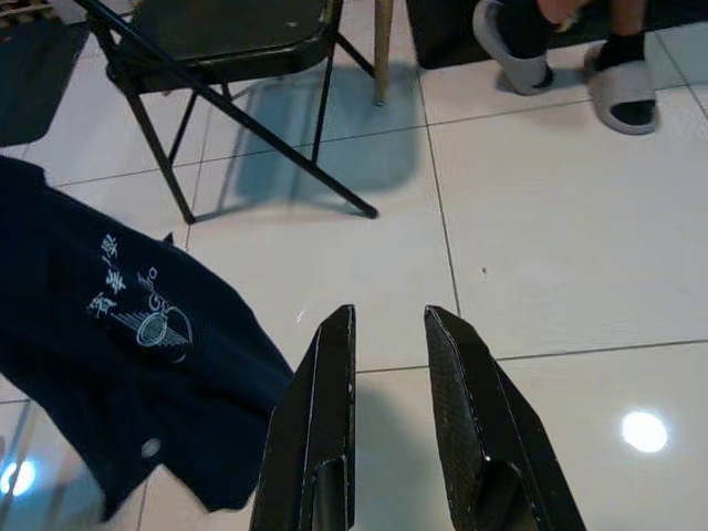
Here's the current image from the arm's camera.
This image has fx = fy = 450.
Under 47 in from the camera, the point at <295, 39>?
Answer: yep
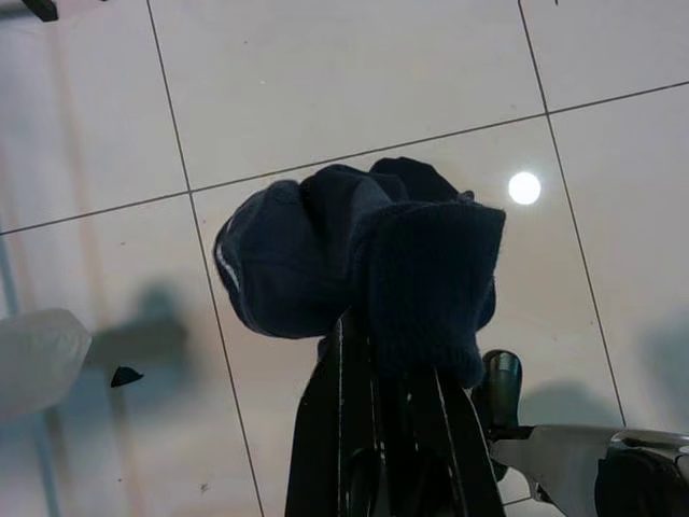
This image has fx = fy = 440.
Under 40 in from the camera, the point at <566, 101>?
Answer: yep
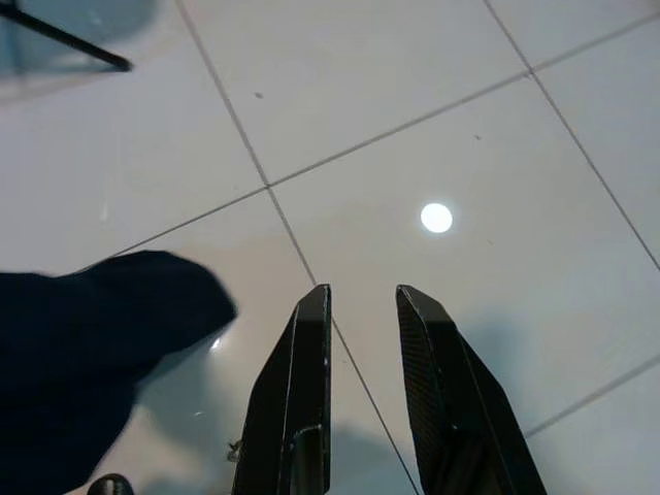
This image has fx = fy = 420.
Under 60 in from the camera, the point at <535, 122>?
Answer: yep
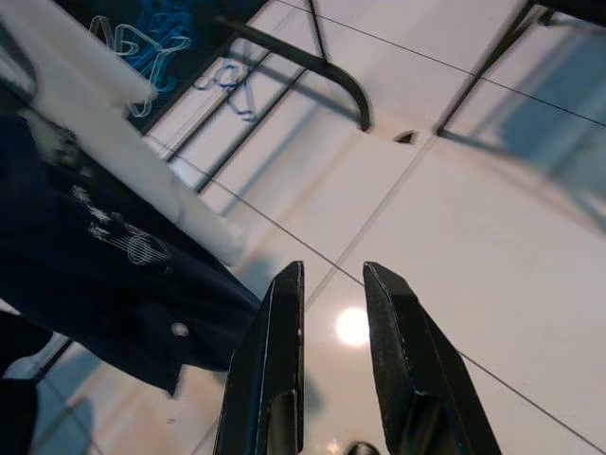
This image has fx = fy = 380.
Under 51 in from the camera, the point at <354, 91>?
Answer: yep
